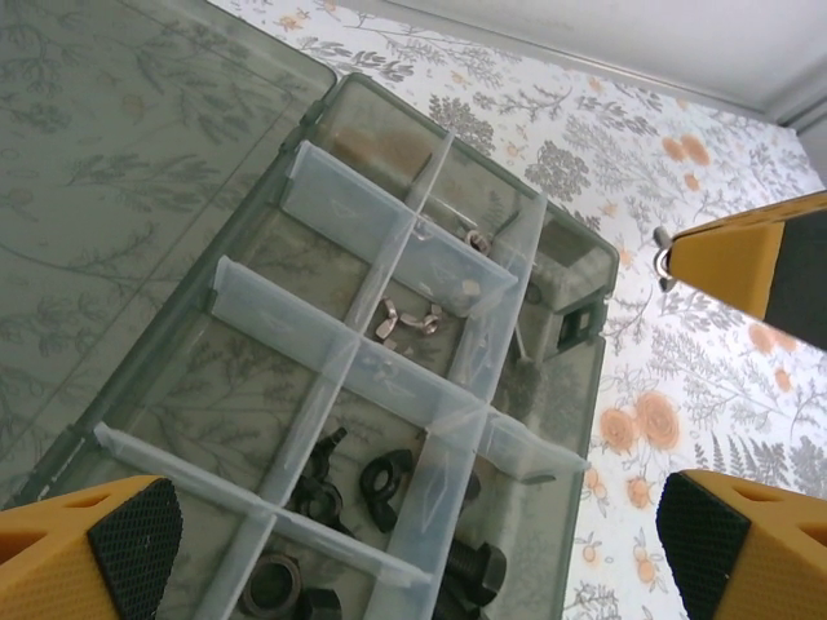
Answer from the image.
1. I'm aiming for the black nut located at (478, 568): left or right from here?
Right for the black nut located at (478, 568).
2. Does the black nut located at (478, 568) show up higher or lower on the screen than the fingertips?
The black nut located at (478, 568) is lower in the 2D image.
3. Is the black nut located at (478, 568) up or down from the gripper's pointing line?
In the tool frame, pointing straight at the black nut located at (478, 568) requires the gripper to move down.
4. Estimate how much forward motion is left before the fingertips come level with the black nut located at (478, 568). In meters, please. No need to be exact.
The black nut located at (478, 568) is 0.09 meters ahead.
